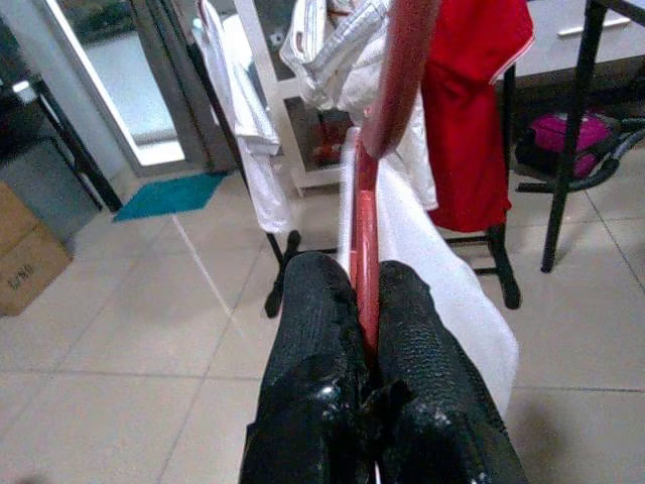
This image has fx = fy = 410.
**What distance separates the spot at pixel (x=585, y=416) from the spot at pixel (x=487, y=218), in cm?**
43

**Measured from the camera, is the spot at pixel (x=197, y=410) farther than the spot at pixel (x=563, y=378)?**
yes

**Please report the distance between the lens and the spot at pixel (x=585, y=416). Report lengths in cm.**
75

